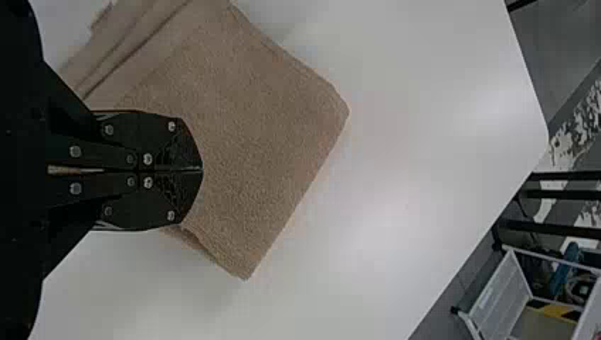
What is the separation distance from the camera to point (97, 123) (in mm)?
134

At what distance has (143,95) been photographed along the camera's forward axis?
22.3 centimetres

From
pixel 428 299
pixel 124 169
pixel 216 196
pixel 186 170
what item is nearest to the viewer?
pixel 124 169

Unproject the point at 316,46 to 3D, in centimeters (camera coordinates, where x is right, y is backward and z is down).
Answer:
(1.2, -32.5, -13.0)

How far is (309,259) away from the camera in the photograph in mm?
312

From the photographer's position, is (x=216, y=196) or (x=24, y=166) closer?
(x=24, y=166)

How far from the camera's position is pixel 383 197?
0.36m

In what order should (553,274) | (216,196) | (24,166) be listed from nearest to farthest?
(24,166), (216,196), (553,274)

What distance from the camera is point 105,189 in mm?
128

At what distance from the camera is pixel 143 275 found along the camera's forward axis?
0.784 ft

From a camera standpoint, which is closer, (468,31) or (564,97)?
(468,31)

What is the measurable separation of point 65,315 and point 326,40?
330 millimetres

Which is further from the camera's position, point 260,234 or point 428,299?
point 428,299

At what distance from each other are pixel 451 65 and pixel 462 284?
66.31 inches

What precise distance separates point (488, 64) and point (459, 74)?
0.256 feet

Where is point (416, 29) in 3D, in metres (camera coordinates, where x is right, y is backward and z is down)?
(0.146, -0.403, -0.184)

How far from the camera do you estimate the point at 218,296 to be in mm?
266

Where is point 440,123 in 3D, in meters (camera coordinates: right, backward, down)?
(0.185, -0.419, -0.061)

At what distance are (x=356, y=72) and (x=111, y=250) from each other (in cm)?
29.2

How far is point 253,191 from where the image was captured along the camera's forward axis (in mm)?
240

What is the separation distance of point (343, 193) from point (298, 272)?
0.314 ft

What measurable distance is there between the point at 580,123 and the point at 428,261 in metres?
3.04

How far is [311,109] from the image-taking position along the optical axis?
263 mm
